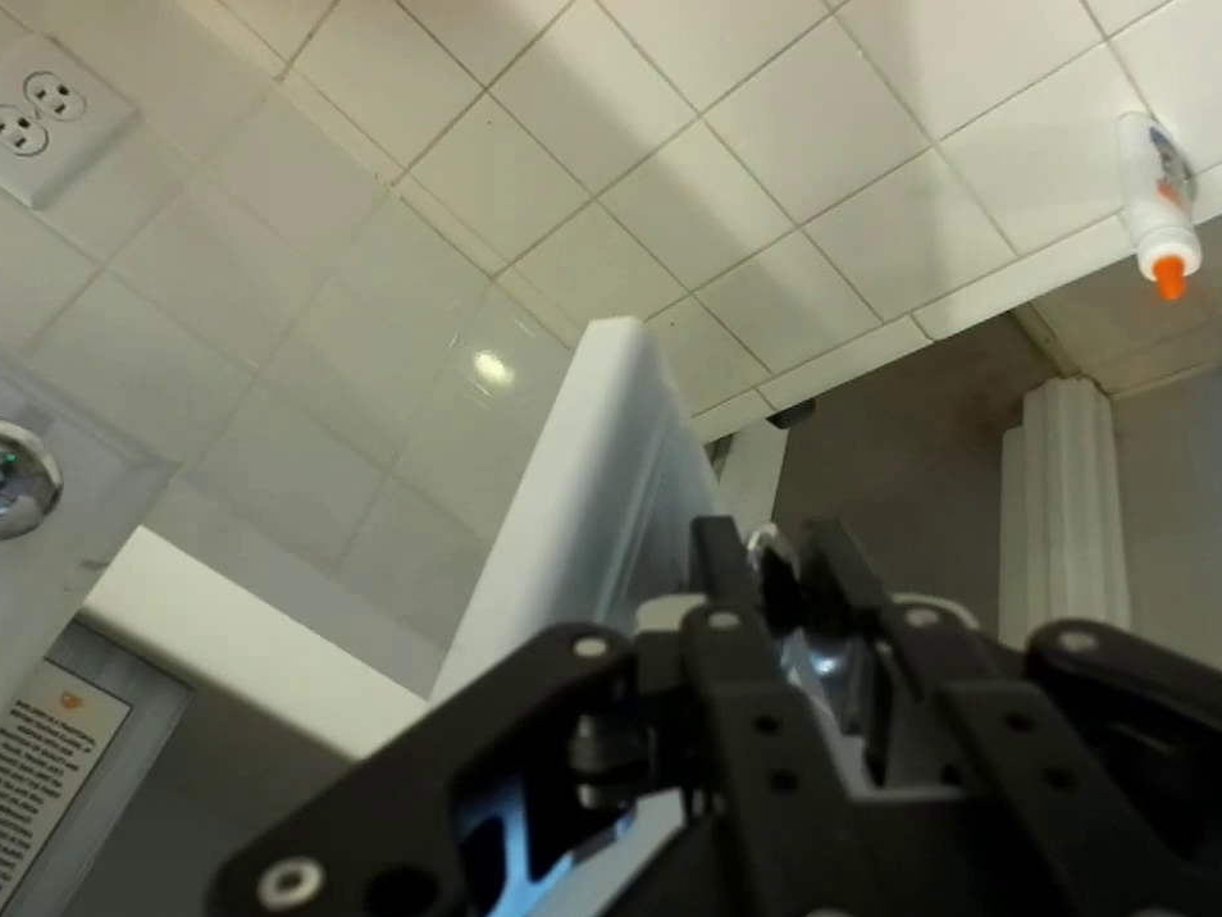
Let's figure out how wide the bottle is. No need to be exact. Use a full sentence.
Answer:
To grasp the bottle, the gripper must open about 0.04 m.
